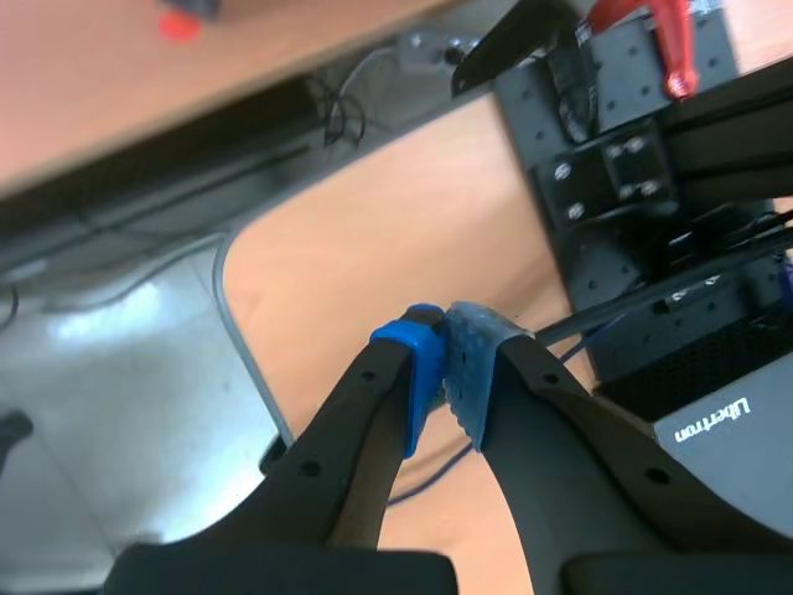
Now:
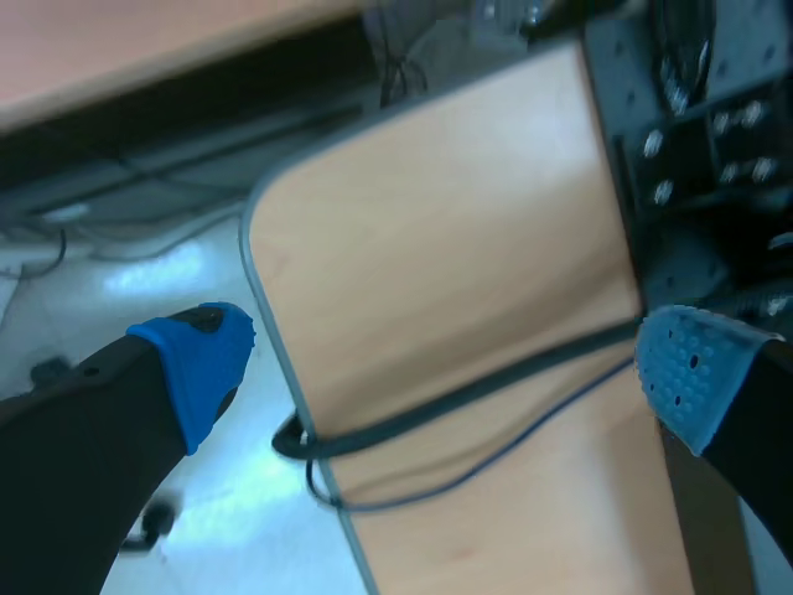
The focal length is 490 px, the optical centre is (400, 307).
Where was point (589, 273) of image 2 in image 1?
[523, 284]
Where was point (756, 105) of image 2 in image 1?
[637, 139]
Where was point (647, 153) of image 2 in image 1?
[558, 178]
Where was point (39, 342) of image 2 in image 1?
out of view
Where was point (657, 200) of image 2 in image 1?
[571, 216]
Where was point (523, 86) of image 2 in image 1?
[450, 131]
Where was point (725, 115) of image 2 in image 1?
[616, 147]
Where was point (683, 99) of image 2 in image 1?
[582, 133]
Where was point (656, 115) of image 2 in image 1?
[561, 147]
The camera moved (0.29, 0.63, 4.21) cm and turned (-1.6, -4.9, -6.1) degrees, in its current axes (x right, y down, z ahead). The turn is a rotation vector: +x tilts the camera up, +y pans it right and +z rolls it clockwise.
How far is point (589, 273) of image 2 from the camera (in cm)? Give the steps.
Same point in image 1: (523, 284)
Lens distortion: small
Without the rotation = (523, 284) rotated by (1.6, 4.9, 6.1) degrees = (571, 285)
Shift in x = 571 - 589 = -18 px
Pixels from centre = 571 - 400 = 171 px
Depth = (focal length × move right - pixels from centre × move ahead) / shift = (490 × 0.29 - 171 × 4.21) / (-18) = (142.1 - 719.91) / (-18) = -577.81 / (-18) = 32.1 cm
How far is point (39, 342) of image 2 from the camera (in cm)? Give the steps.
Same point in image 1: out of view, so can't triangulate
Depth by eye ≈ 99.0 cm
